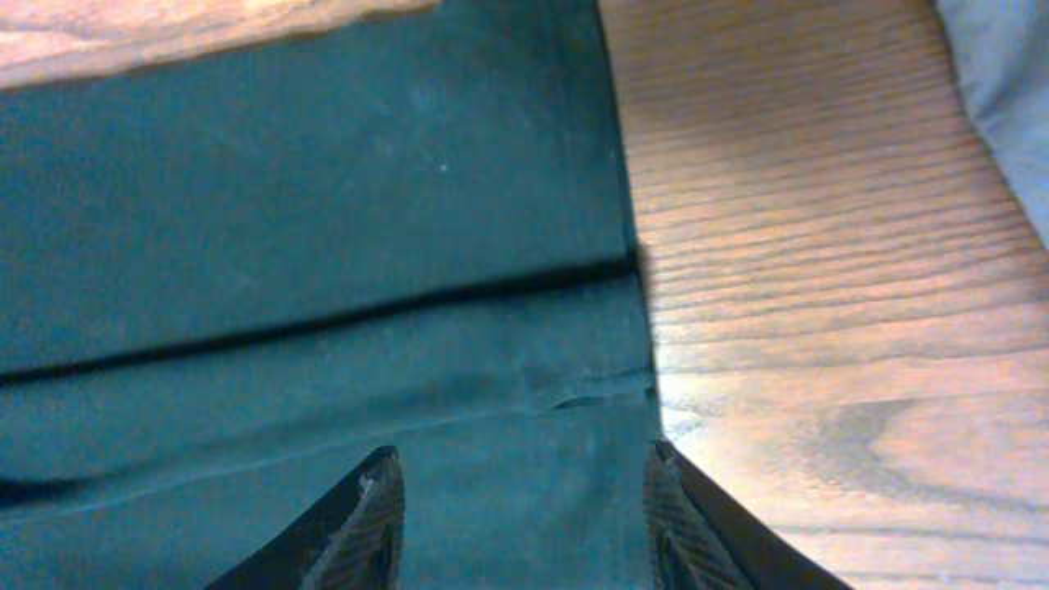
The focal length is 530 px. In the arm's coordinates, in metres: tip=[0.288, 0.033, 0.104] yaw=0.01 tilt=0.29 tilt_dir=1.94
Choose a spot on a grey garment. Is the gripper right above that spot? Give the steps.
Grey garment: pixel (995, 30)
Where the gripper would land: (552, 337)
Offset right in the image ~ 0.139 m
Offset up in the image ~ 0.105 m
Image right, in the arm's axes = (cos(yaw), sin(yaw)) = (cos(0.01), sin(0.01)) = (1.000, 0.010)
Image up, in the arm's axes = (-sin(yaw), cos(yaw)) = (-0.010, 1.000)
Move = offset right * image right + offset up * image up = 0.139 * (1.000, 0.010) + 0.105 * (-0.010, 1.000) = (0.138, 0.106) m
New position = tip + move = (0.288, 0.033) + (0.138, 0.106) = (0.426, 0.139) m
Length of the move = sqrt(0.138**2 + 0.106**2) = 0.174 m
Lined up (within 0.02 m)? 0.174 >= 0.02, so no
